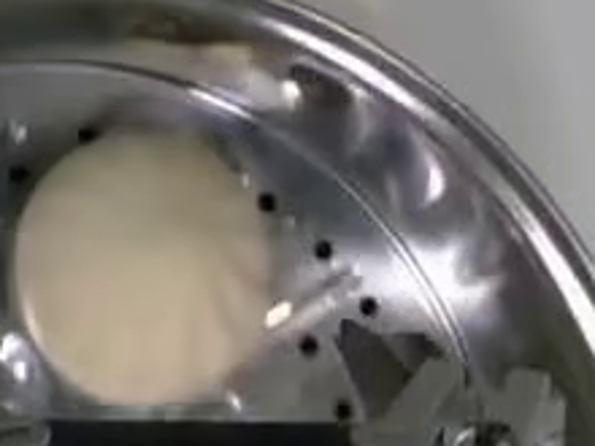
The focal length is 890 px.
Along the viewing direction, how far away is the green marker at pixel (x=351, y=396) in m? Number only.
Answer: Not in view.
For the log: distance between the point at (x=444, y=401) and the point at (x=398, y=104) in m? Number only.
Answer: 0.083
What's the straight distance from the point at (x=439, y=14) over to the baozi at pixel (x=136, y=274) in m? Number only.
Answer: 0.317
